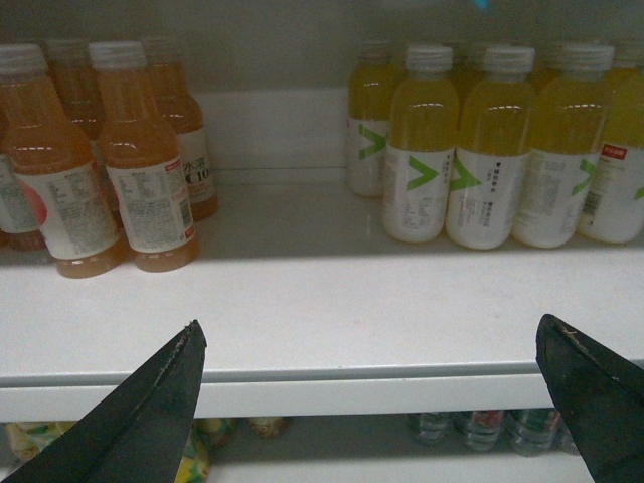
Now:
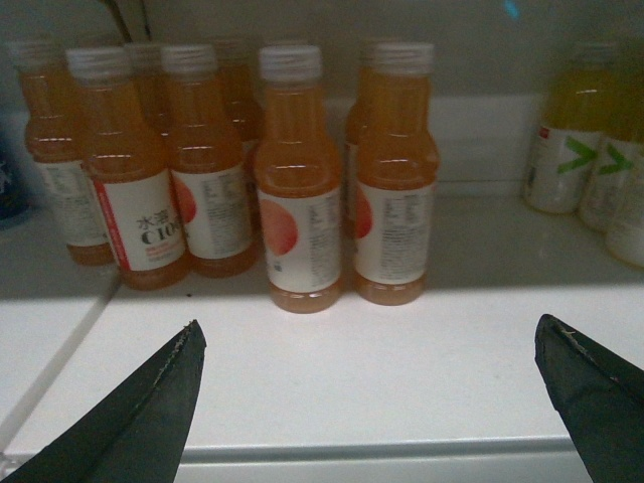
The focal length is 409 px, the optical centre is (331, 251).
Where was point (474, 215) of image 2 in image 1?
[297, 199]
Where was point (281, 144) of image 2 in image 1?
[17, 128]
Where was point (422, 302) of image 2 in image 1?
[183, 270]
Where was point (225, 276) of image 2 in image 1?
[33, 247]
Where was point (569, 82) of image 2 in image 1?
[356, 75]
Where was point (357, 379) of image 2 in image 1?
[78, 328]
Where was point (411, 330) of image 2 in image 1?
[156, 292]
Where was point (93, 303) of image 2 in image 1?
out of view
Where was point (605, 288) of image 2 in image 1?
[357, 260]
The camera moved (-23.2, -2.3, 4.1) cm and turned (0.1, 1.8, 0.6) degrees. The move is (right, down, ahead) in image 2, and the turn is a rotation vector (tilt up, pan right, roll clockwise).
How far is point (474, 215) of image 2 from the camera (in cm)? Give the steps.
Match in image 1: (297, 199)
Lens distortion: small
With the camera's turn undone = (297, 199) rotated by (-0.1, -1.8, -0.6) degrees = (283, 200)
Shift in x = 283 - 474 = -191 px
Pixels from centre = 283 - 331 = -48 px
Depth = (focal length * move right - pixels from centre * move ahead) / shift = (409 * (-23.2) - (-48) * 4.1) / (-191) = (-9488.8 - (-196.8)) / (-191) = -9292 / (-191) = 48.6 cm
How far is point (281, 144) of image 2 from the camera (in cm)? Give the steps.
Match in image 1: (17, 128)
Lens distortion: small
With the camera's turn undone = (17, 128) rotated by (-0.1, -1.8, -0.6) degrees = (-5, 129)
Shift in x = -5 - 281 = -286 px
Pixels from centre = -5 - 331 = -336 px
Depth = (focal length * move right - pixels from centre * move ahead) / shift = (409 * (-23.2) - (-336) * 4.1) / (-286) = (-9488.8 - (-1377.6)) / (-286) = -8111.2 / (-286) = 28.4 cm
